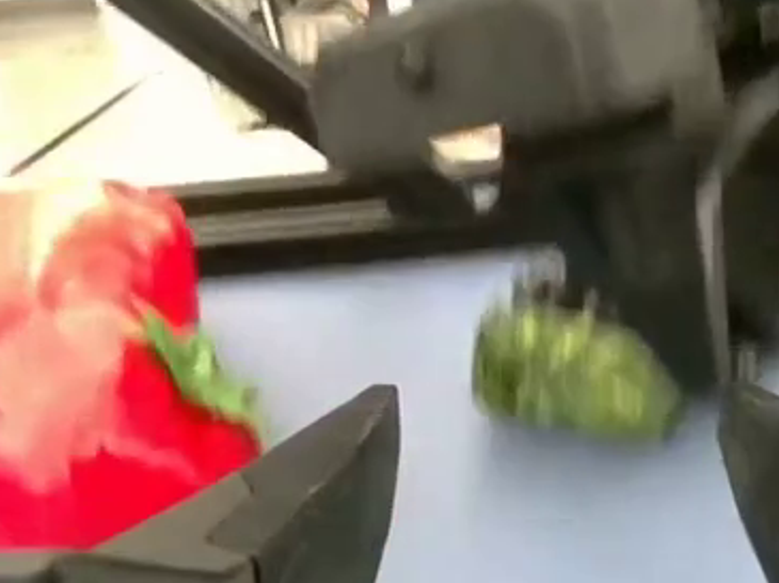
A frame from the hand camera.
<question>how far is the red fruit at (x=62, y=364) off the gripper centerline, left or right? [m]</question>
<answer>0.096 left</answer>
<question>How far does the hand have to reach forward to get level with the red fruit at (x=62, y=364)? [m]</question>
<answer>0.027</answer>
